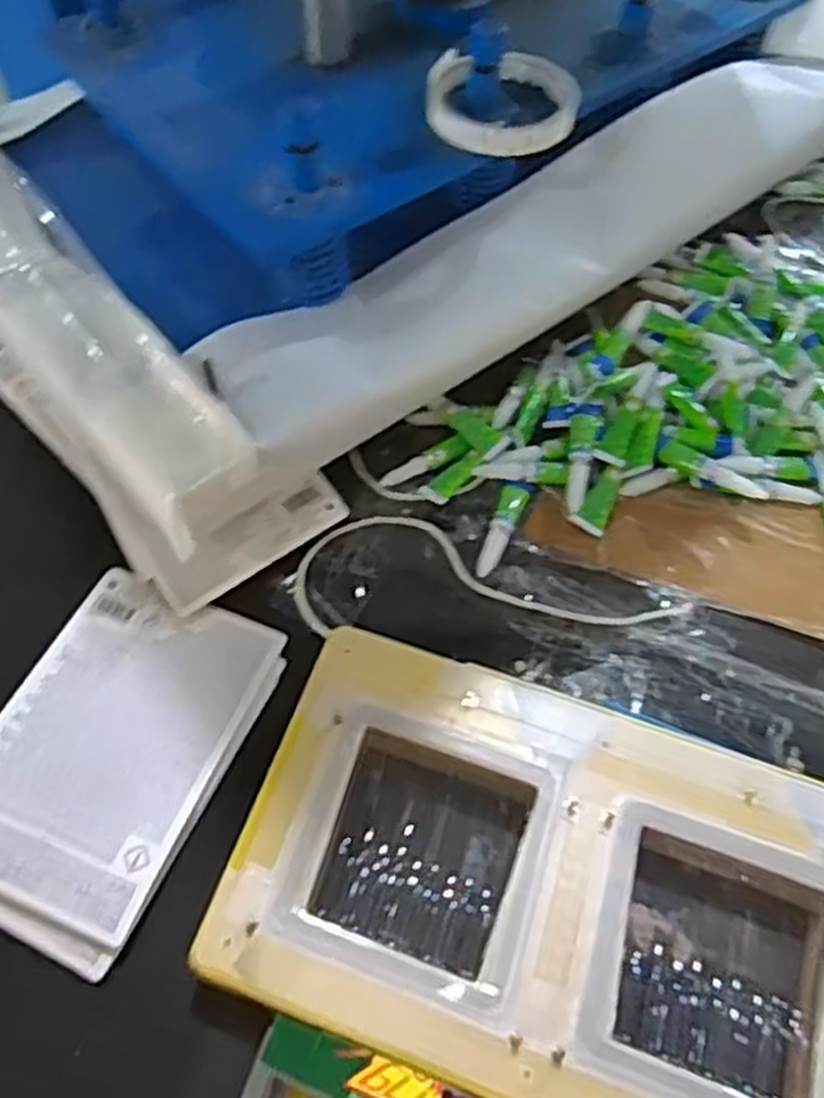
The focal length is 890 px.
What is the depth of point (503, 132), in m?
0.540
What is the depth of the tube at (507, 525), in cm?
53.8
